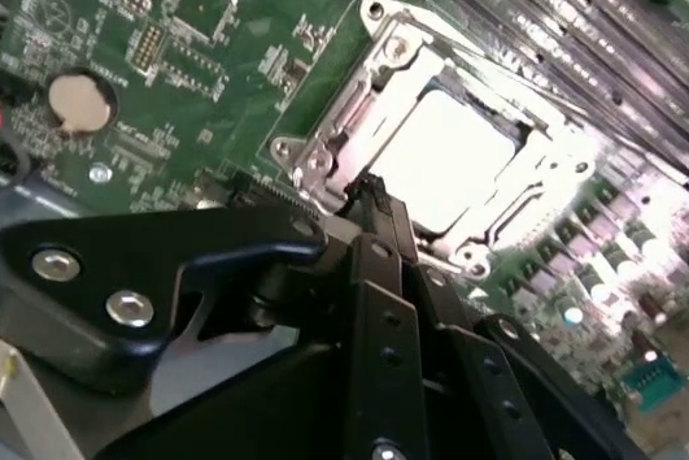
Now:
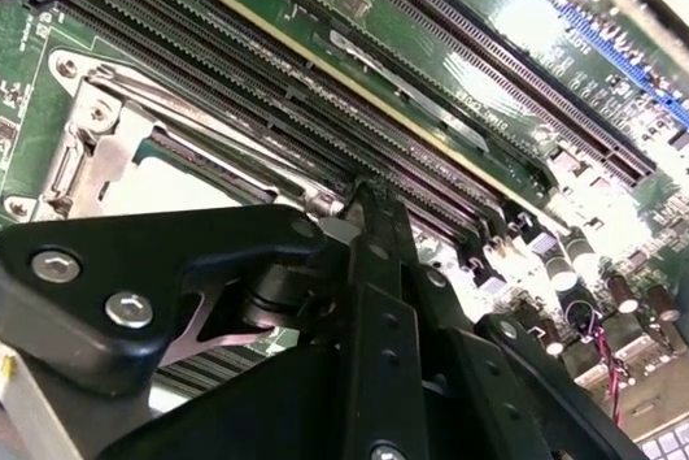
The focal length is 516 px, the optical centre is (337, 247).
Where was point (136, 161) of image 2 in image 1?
[419, 97]
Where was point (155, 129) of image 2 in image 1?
[444, 67]
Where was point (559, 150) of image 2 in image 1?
out of view
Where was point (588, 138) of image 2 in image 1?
out of view
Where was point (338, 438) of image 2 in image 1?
on the gripper
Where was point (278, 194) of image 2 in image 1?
[533, 128]
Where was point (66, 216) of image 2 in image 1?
[335, 153]
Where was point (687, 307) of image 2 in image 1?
out of view
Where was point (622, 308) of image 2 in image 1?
out of view
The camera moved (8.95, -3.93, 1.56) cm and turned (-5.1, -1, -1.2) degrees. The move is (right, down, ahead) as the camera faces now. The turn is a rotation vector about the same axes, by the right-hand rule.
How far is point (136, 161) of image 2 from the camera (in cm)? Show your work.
Match in image 1: (419, 97)
Lens distortion: small
Without the rotation = (419, 97) rotated by (5.1, 1, 1.2) degrees = (435, 47)
Parallax in x = 435 − 136 = 299 px
Pixels from centre = 435 − 337 = 98 px
Depth = (focal length × move right − pixels from centre × move ahead) / parallax = (516 × 8.95 − 98 × 1.56) / 299 = (4618.2 − 152.88) / 299 = 4465.32 / 299 = 14.9 cm
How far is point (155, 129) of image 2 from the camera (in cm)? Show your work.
Match in image 1: (444, 67)
Lens distortion: small
Without the rotation = (444, 67) rotated by (5.1, 1, 1.2) degrees = (462, 15)
Parallax in x = 462 − 155 = 307 px
Pixels from centre = 462 − 337 = 125 px
Depth = (focal length × move right − pixels from centre × move ahead) / parallax = (516 × 8.95 − 125 × 1.56) / 307 = (4618.2 − 195) / 307 = 4423.2 / 307 = 14.4 cm
